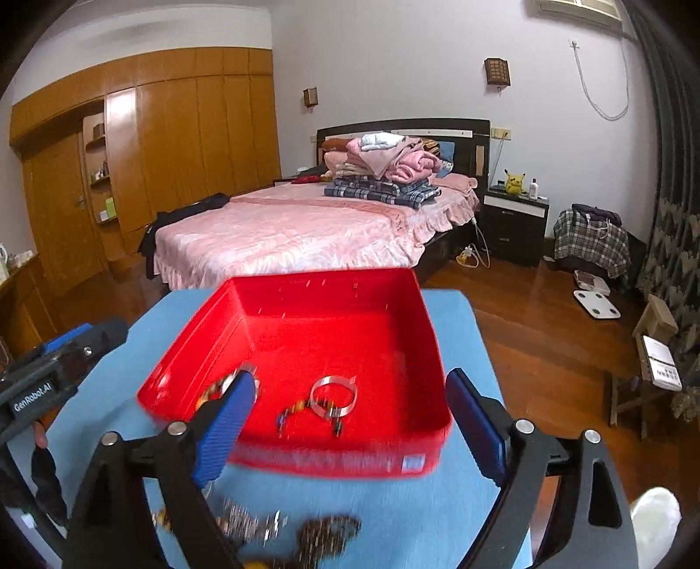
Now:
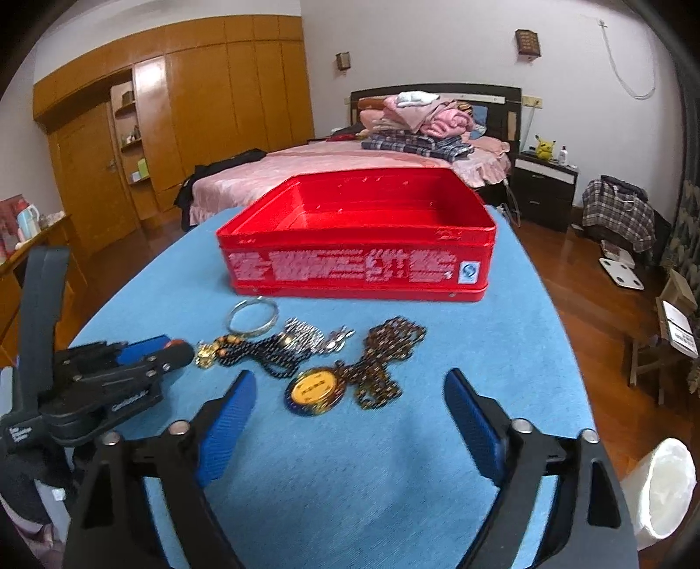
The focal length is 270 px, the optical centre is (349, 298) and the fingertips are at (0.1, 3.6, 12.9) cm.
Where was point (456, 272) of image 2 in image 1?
[399, 463]
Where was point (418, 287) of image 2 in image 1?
[356, 473]
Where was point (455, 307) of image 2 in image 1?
[397, 488]
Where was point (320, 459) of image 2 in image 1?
out of view
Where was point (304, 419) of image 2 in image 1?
out of view
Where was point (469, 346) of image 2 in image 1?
[408, 533]
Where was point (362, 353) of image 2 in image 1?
[296, 544]
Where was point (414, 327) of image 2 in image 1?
[348, 520]
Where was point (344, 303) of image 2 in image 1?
[278, 480]
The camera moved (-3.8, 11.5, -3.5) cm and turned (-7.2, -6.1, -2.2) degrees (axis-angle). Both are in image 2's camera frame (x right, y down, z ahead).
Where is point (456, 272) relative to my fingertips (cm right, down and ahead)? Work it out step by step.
Match in image 1: (399, 463)
Lens distortion: too large to triangulate
Estimated depth ~ 20.0 cm
Right of the camera ~ 8.4 cm
Down from the camera ~ -2.0 cm
Offset = (right, down, depth) - fingertips = (8.4, -2.0, 20.0) - (0.1, 3.6, 12.9) = (8.3, -5.6, 7.1) cm
Between the fingers? no
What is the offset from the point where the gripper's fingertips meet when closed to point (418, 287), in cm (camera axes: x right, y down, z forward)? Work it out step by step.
Match in image 1: (356, 473)
Lens distortion: too large to triangulate
Estimated depth ~ 21.4 cm
Right of the camera = (x - centre x) * depth / focal length = (418 - 349) * 21.4 / 270 = 5.5 cm
Down from the camera = (y - centre y) * depth / focal length = (287 - 298) * 21.4 / 270 = -0.9 cm
Offset = (right, down, depth) - fingertips = (5.5, -0.9, 21.4) - (0.1, 3.6, 12.9) = (5.4, -4.5, 8.5) cm
Between the fingers? no
